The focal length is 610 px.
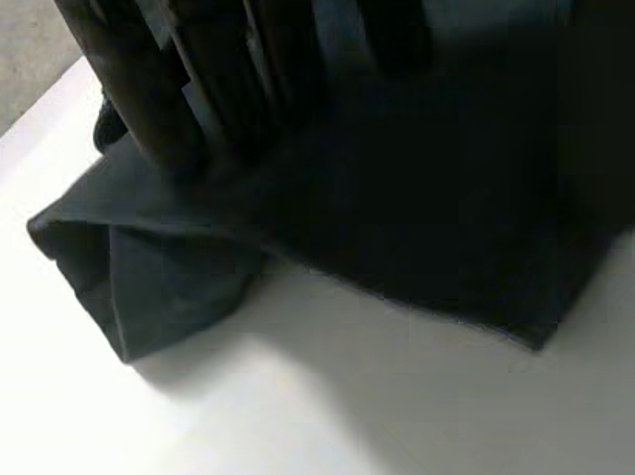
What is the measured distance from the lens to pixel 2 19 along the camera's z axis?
579mm

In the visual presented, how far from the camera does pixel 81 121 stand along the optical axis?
530 millimetres

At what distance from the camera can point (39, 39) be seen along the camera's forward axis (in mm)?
600

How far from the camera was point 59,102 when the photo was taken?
58.4cm

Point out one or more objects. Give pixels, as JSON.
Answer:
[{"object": "cloth", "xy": [437, 201]}]
